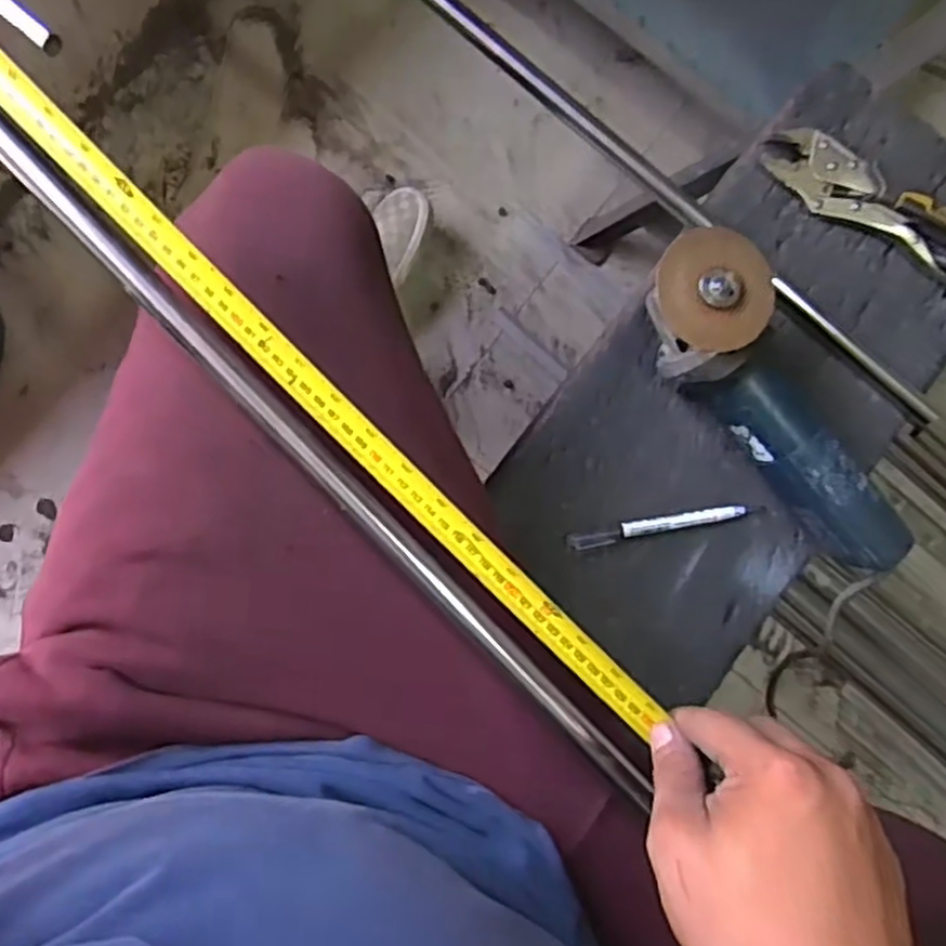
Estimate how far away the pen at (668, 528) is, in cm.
62.8
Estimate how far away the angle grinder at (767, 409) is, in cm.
60.1
